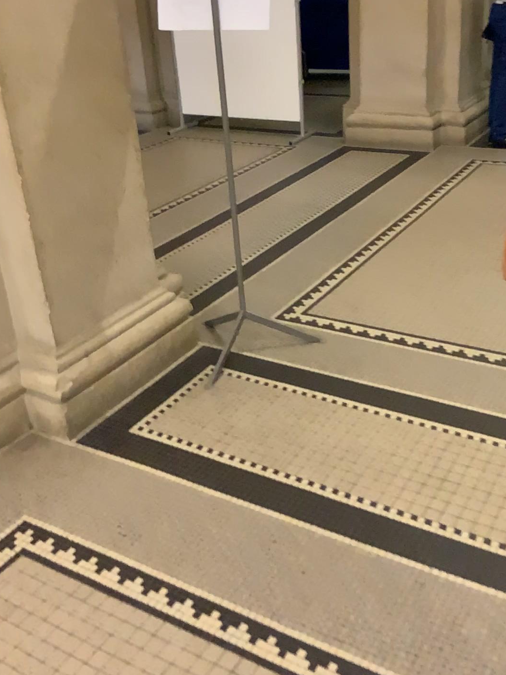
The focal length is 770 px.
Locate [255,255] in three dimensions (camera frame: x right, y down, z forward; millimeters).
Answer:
(12, -415, 3903)

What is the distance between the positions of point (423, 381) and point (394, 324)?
452mm

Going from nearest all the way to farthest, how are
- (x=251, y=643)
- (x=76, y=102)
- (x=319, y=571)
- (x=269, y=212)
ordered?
(x=251, y=643)
(x=319, y=571)
(x=76, y=102)
(x=269, y=212)

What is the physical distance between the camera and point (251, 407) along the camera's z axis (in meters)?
2.70

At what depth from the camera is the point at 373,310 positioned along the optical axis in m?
3.27

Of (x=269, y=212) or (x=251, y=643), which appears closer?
(x=251, y=643)

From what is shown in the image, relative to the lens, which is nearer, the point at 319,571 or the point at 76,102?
the point at 319,571

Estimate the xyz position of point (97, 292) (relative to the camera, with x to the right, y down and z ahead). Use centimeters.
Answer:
(-54, -16, 269)

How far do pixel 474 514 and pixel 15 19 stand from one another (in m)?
1.89

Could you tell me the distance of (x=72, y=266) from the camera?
255cm

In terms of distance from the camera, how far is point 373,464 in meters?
2.35

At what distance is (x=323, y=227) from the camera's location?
4.21 metres

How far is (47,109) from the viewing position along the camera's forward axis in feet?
7.62

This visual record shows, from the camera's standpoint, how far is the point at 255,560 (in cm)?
202

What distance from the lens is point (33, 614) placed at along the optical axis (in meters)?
1.92

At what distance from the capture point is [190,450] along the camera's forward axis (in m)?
2.49

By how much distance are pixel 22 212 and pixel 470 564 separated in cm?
162

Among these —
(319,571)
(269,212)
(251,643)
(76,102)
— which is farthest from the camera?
(269,212)

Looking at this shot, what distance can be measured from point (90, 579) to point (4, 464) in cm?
66

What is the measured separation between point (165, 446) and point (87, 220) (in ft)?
2.61

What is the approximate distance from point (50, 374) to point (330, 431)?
934 mm

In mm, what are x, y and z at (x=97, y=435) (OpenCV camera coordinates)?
(-519, 327, 2611)
